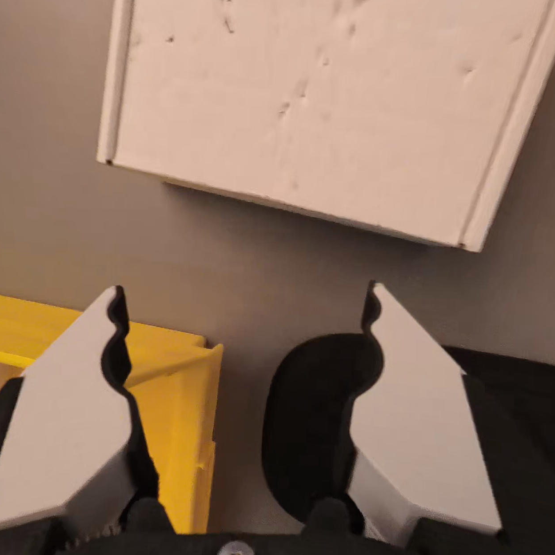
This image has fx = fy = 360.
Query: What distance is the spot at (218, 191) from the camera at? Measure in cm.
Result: approximately 16.7 cm
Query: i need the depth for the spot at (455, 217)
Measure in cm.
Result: approximately 14.1 cm
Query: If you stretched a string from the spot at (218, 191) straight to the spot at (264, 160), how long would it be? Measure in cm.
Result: approximately 3.0 cm
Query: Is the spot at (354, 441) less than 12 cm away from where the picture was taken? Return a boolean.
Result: true
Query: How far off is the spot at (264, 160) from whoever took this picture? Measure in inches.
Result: approximately 5.8 in
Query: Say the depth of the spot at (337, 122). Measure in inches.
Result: approximately 5.6 in
